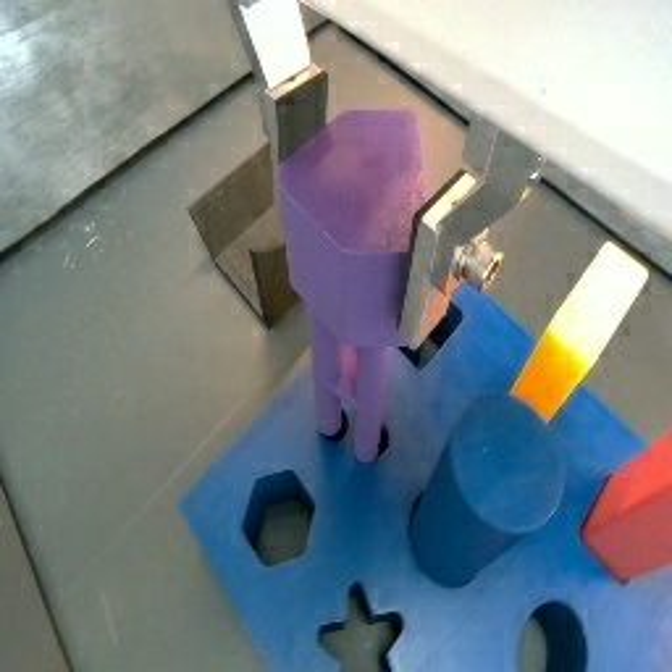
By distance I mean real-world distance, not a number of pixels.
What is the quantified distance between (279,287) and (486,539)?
224 mm

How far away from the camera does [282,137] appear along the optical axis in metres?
0.143

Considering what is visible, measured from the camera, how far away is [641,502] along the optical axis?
189mm

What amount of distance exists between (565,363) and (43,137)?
46.3 cm

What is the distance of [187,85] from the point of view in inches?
17.95

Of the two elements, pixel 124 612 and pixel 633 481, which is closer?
pixel 633 481

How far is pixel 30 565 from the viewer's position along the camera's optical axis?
0.896ft

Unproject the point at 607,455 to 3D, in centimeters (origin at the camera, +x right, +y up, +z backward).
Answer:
(17.2, -5.4, -25.1)

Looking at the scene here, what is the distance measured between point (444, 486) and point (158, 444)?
0.764 ft

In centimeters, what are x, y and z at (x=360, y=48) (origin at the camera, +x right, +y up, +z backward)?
(4.2, 27.7, -52.0)

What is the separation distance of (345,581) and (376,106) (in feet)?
1.284

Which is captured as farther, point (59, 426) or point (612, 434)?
point (59, 426)

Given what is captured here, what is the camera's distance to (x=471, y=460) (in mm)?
150

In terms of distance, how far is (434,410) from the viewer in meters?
0.266

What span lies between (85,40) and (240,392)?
32.0cm

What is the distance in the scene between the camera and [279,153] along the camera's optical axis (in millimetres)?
146

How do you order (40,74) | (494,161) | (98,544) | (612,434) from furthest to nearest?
(40,74), (98,544), (612,434), (494,161)

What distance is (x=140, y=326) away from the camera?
1.173ft

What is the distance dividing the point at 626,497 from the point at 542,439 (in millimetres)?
94

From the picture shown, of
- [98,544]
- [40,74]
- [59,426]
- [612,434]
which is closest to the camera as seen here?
[612,434]

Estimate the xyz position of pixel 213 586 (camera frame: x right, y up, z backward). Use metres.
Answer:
(-0.076, -0.124, -0.272)

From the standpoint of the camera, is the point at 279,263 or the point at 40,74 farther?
the point at 40,74

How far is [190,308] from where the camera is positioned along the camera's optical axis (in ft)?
1.195
